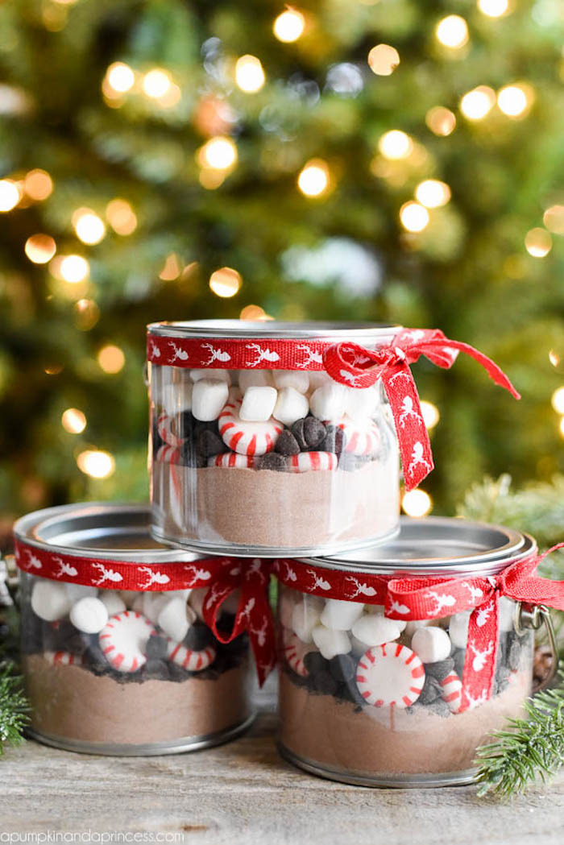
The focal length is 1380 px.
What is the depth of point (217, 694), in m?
0.53
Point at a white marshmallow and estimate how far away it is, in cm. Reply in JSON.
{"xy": [376, 630], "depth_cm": 48.2}
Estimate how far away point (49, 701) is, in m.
0.52
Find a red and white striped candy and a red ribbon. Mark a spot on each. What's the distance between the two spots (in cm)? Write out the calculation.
Red and white striped candy: pixel (390, 676), depth ≈ 48.0 cm
Red ribbon: pixel (342, 372), depth ≈ 49.2 cm
Difference in the image plane ≈ 10.7 cm
Depth difference = 49.2 − 48.0 = 1.2 cm
Straight-line distance = √(difference in the image plane² + depth difference²) = √(10.7² + 1.2²) = 10.8 cm
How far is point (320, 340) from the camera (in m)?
0.49
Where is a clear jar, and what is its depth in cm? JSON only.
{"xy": [366, 677], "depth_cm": 48.3}
